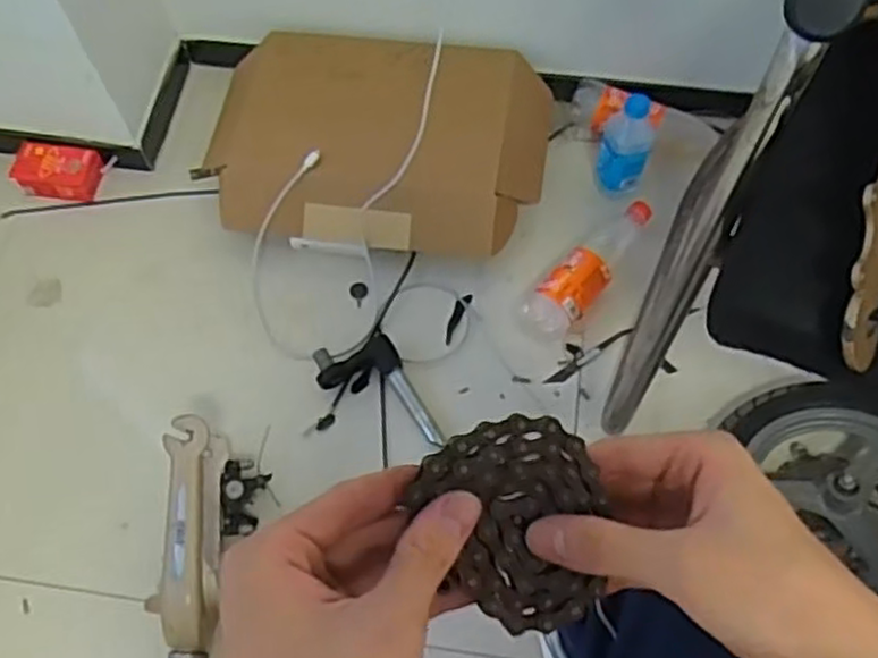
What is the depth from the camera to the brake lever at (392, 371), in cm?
103.5
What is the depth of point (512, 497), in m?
0.326
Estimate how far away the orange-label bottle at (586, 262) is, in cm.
109.6
